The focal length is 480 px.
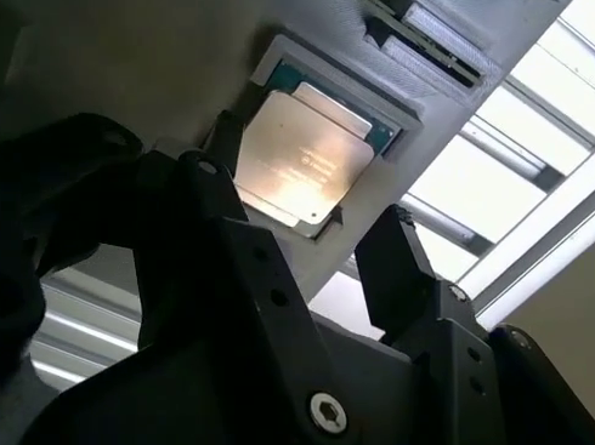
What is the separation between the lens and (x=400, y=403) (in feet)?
0.268

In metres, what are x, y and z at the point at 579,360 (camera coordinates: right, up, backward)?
(0.277, -0.136, -0.477)

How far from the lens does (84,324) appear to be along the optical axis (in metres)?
0.233

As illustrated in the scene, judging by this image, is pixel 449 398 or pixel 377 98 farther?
pixel 377 98

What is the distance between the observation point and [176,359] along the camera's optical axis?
7.0 centimetres

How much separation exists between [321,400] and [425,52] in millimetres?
104

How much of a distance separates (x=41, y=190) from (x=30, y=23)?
0.099 meters

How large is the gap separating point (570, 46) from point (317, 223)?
0.352ft

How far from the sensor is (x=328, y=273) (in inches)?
8.20

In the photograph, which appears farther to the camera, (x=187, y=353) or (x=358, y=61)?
(x=358, y=61)

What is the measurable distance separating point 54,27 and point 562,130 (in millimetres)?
184

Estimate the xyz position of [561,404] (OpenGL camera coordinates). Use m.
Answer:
(0.052, -0.036, -0.095)

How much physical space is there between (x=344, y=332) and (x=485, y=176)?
0.128 metres

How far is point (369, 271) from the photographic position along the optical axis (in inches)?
5.90

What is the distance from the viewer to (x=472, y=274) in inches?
8.70

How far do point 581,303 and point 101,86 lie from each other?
0.437 meters

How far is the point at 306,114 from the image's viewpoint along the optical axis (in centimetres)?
15.2

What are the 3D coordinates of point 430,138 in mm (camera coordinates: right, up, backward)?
(48, 30, -172)

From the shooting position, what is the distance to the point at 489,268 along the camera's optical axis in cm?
21.9

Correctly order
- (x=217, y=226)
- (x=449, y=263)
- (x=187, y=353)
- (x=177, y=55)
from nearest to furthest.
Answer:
(x=187, y=353), (x=217, y=226), (x=177, y=55), (x=449, y=263)

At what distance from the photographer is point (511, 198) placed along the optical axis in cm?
19.8

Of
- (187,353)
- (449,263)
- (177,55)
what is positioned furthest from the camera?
(449,263)
